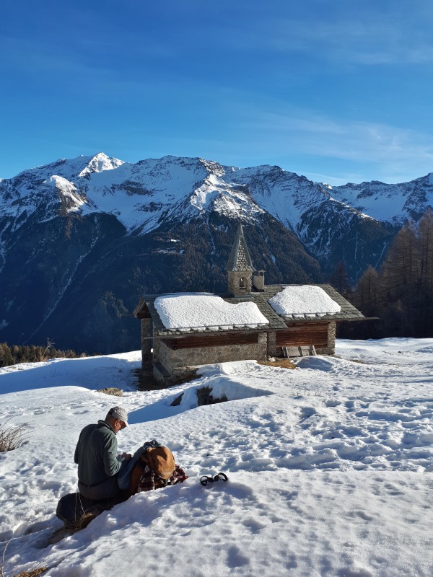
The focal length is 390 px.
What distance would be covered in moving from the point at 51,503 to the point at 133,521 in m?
2.18

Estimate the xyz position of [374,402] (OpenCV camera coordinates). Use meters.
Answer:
(4.14, 3.00, 10.18)

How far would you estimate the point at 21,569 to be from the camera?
171 inches

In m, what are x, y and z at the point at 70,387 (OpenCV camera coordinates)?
(-6.57, 4.46, 17.44)

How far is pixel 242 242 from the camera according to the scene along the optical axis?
22.7 metres

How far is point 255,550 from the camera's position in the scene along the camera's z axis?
12.6 ft

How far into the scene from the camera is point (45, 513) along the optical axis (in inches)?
237

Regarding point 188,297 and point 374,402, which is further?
point 188,297

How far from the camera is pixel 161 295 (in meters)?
21.8

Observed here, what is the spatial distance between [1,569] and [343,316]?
2054cm

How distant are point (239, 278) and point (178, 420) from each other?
12.9 m

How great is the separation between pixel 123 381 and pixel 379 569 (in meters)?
18.5

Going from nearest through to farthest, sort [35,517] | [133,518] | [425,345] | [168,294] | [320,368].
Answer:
[133,518]
[35,517]
[320,368]
[168,294]
[425,345]

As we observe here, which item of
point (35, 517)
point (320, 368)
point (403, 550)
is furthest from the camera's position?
point (320, 368)

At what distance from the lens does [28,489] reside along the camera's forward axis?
22.2ft

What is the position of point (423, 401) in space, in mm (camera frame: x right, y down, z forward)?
(5299, 2894, 9938)

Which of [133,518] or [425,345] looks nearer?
[133,518]

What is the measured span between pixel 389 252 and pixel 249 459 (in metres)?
50.4

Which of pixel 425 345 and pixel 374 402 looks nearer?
pixel 374 402

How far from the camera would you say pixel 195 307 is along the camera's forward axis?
65.9 ft

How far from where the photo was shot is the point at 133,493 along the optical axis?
18.1 ft

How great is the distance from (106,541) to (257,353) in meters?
16.1

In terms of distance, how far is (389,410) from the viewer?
30.7 ft
